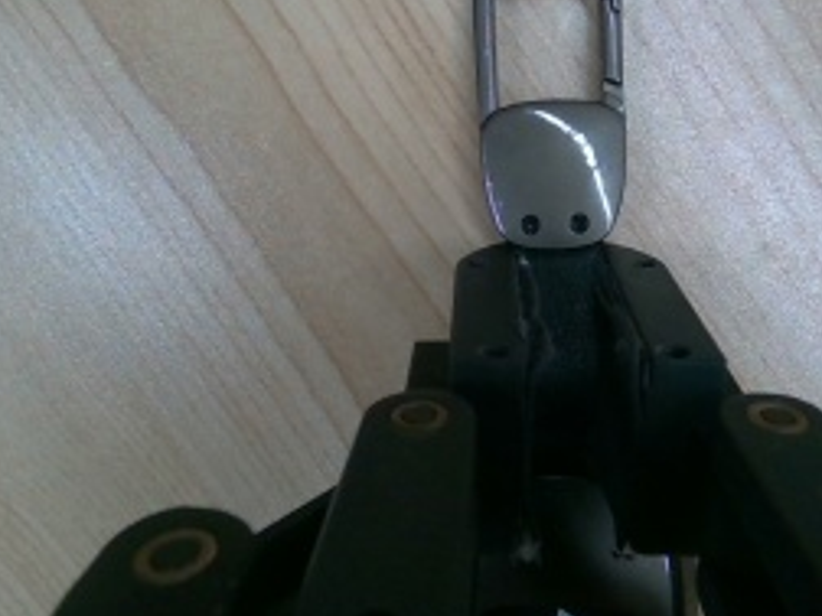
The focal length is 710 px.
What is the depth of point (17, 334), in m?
0.11
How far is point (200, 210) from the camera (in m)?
0.11
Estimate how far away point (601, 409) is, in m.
0.08
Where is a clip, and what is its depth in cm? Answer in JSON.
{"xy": [549, 83], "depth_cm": 10.7}
